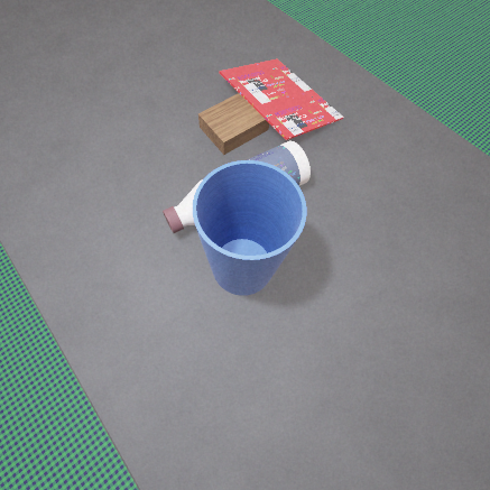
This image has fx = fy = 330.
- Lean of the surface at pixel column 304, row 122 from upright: 76 deg
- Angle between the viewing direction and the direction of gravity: 24 deg
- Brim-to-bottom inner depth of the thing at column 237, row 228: 5.4 in
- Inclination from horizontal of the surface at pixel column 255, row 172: 87 deg
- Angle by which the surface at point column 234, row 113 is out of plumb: 90 deg
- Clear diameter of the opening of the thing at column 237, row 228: 3.4 in
